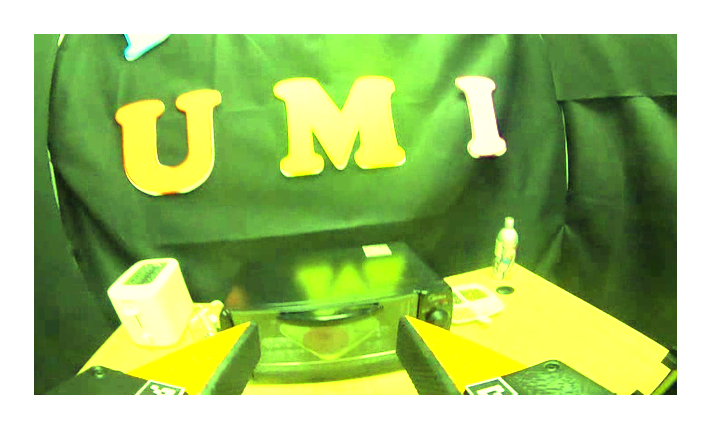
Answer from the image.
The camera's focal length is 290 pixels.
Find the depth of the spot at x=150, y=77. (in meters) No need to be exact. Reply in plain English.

The depth at the spot at x=150, y=77 is 0.54 meters.

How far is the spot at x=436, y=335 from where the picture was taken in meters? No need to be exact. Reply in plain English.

The picture puts the spot at x=436, y=335 at a depth of 0.12 meters.

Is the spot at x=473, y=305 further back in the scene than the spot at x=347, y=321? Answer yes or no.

Yes.

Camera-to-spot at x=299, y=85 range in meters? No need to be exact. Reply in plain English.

The picture puts the spot at x=299, y=85 at a depth of 0.65 meters.

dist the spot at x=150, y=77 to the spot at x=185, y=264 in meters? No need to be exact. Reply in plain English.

distance from the spot at x=150, y=77 to the spot at x=185, y=264 is roughly 0.59 meters

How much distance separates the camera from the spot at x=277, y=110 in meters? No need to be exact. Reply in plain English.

As far as I can tell, the spot at x=277, y=110 is 0.65 meters from the camera.

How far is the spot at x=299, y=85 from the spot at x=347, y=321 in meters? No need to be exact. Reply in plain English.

As the crow flies, the spot at x=299, y=85 to the spot at x=347, y=321 is 0.62 meters.

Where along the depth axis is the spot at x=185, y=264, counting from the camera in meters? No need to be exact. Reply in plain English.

Relative to the camera, the spot at x=185, y=264 sits at a depth of 0.64 meters.

